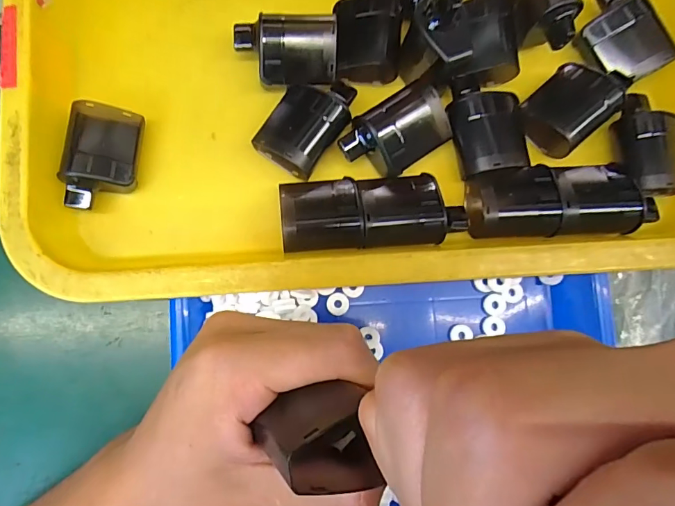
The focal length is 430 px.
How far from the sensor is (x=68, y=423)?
24.4 cm

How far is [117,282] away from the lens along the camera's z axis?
0.193m

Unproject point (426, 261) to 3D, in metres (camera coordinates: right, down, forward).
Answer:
(0.041, 0.004, 0.213)

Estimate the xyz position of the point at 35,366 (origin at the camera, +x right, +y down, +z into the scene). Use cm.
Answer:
(-18.9, 7.1, 24.7)

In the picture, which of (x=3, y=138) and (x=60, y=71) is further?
(x=60, y=71)

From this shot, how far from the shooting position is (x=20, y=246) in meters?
0.190

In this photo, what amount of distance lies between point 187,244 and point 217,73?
101 mm

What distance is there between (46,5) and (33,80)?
0.157 feet

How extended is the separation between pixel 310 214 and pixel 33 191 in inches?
5.50

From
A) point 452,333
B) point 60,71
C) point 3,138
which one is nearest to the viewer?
point 3,138

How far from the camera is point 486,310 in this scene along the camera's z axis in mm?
279

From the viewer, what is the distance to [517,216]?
231 mm

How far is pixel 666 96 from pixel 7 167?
35.5cm

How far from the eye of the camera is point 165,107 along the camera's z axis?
237 mm

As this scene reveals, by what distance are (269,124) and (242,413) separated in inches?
6.09

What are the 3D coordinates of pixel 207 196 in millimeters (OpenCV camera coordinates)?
(-75, -32, 240)

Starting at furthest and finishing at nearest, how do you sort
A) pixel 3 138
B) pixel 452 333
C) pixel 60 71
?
pixel 452 333 > pixel 60 71 > pixel 3 138

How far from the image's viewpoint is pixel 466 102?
240mm

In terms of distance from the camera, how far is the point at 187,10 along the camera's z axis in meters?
0.248

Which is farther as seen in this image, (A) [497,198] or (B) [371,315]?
(B) [371,315]

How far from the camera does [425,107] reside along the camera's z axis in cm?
23.4

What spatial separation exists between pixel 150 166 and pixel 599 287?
26.3cm

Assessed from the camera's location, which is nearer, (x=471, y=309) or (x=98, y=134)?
(x=98, y=134)
